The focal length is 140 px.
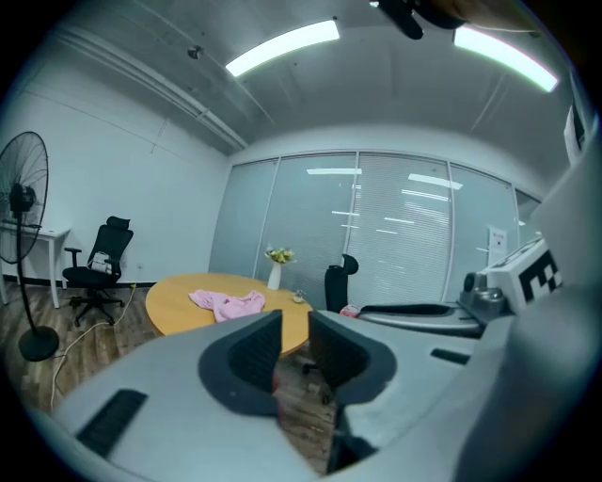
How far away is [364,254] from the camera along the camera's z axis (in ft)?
4.356

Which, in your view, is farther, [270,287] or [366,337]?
[270,287]

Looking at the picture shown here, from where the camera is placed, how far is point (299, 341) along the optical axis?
0.511 metres

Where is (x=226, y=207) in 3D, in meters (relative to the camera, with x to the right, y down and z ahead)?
(-1.260, -0.566, 2.258)

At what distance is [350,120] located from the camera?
156.1 centimetres

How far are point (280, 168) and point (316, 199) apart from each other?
0.762 metres

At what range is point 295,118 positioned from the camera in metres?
1.934

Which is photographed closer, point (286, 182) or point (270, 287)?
point (270, 287)

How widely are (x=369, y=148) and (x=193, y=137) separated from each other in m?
2.709

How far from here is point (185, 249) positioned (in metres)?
1.936

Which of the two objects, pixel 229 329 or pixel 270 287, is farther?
pixel 270 287

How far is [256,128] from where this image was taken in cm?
228.8

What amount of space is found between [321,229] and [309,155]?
102.9 cm

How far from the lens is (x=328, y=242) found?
1.492 m

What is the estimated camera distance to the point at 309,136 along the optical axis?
1.772 m

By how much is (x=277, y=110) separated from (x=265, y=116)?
0.870 ft

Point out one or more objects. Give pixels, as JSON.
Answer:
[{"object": "standing fan", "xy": [23, 198]}]

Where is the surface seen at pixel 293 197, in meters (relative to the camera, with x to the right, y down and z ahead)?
(-0.079, -0.544, 1.739)
